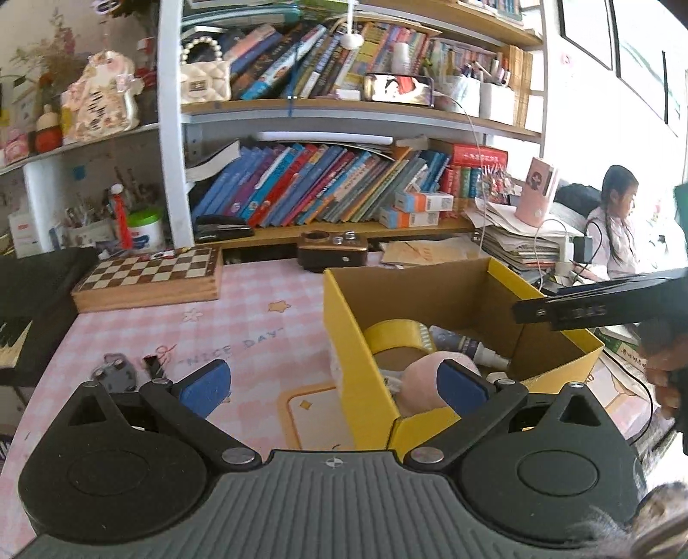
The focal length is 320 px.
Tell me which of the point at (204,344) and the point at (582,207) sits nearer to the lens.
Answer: point at (204,344)
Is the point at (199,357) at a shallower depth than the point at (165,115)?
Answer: Yes
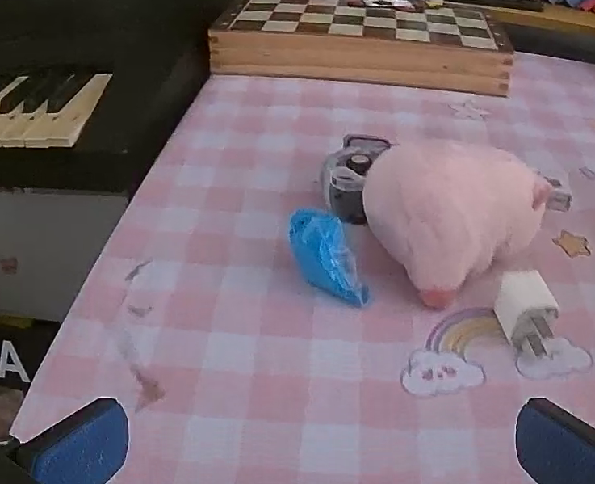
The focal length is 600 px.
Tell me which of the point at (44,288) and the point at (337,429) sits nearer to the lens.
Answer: point at (337,429)
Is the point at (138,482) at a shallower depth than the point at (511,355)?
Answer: Yes
